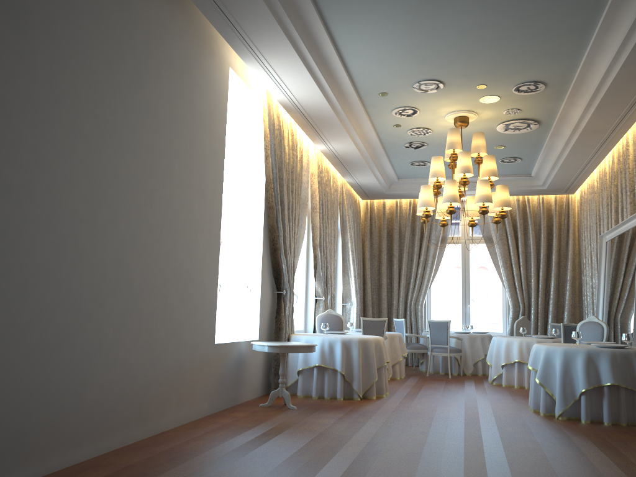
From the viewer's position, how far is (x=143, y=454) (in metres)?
4.28

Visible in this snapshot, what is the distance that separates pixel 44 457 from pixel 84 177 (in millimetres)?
1960

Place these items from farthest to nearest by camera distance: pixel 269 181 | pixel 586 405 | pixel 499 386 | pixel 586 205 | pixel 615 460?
pixel 586 205 > pixel 499 386 > pixel 269 181 > pixel 586 405 > pixel 615 460

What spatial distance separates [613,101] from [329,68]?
3826mm

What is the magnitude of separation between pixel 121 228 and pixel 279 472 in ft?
7.50

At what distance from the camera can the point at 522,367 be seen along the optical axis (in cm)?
940

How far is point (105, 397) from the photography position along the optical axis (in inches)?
170

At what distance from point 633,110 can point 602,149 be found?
71.5 inches

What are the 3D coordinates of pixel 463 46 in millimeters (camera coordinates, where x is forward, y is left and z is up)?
(6534, -1720, 2273)

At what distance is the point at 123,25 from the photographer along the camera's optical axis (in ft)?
15.0

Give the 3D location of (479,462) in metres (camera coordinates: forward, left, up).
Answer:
(4.34, -1.27, -1.77)

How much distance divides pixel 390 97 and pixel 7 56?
5651mm

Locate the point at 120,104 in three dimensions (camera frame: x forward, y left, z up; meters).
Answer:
(4.52, 1.62, 1.10)

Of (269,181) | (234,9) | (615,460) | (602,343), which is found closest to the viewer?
(615,460)

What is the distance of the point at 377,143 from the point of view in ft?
33.1

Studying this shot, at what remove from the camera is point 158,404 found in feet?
16.6

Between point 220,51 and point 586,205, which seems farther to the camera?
point 586,205

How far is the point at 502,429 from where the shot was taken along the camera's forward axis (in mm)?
5699

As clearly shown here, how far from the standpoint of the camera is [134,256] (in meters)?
4.70

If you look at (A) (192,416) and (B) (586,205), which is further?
(B) (586,205)

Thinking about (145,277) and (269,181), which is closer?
(145,277)

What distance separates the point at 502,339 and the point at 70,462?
25.2 feet

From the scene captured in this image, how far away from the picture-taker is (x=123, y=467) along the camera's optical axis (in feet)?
12.9
